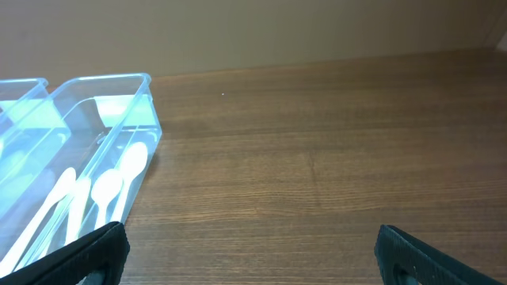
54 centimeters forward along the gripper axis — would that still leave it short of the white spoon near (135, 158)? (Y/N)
N
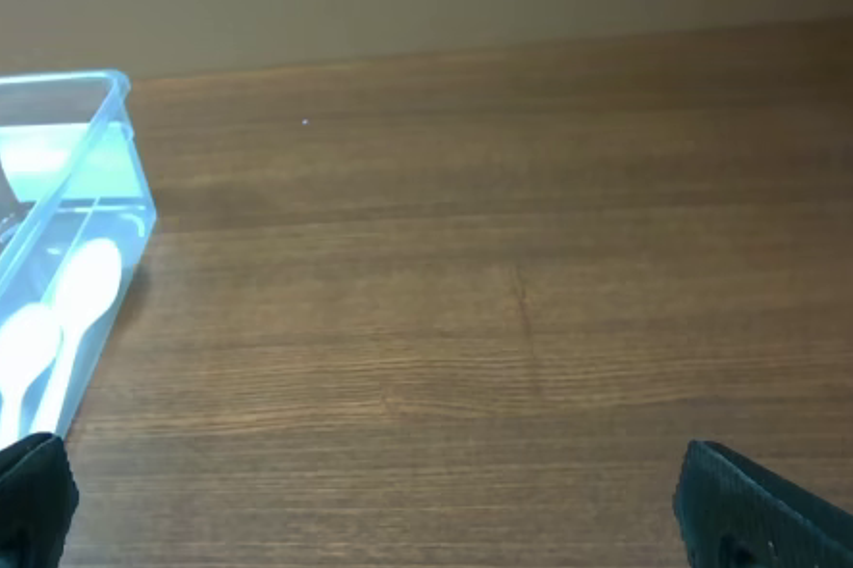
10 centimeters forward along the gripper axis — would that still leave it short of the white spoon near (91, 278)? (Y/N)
Y
